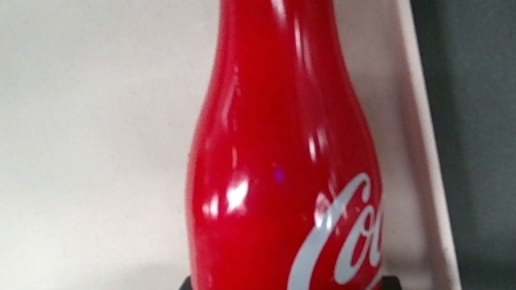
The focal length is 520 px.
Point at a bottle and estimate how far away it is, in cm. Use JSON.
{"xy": [283, 172], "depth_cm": 10.7}
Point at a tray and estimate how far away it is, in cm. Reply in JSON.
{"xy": [52, 12], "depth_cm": 18.0}
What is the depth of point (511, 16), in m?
0.147
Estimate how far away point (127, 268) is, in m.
0.190
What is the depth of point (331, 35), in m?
0.116
